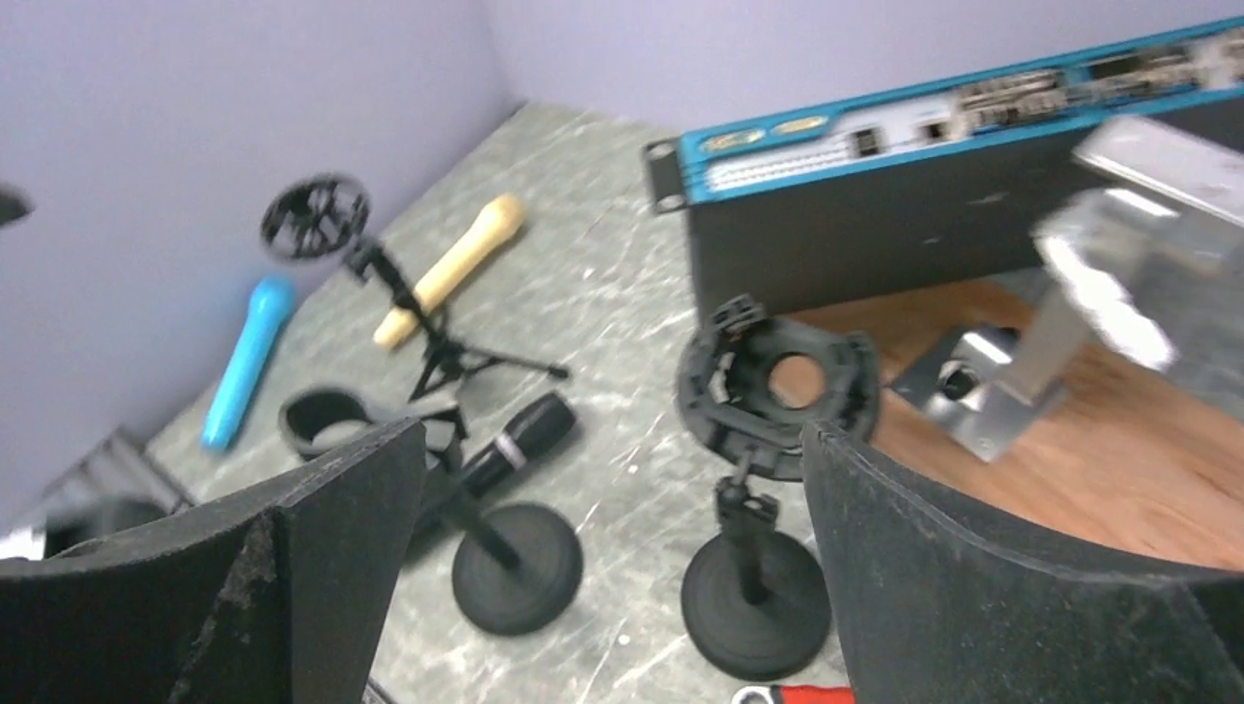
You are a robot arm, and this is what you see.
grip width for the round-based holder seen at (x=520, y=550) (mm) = 111
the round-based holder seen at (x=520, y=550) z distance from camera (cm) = 53.2
